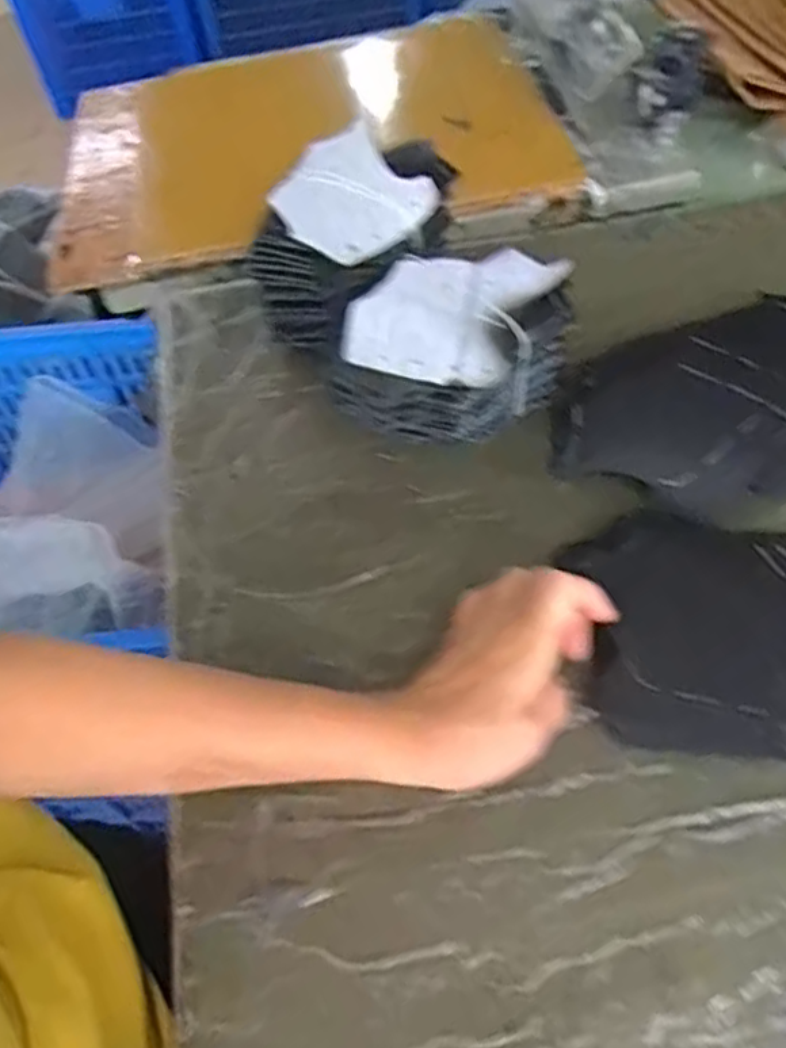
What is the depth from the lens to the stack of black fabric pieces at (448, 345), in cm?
53.5
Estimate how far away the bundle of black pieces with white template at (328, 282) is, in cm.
59.0
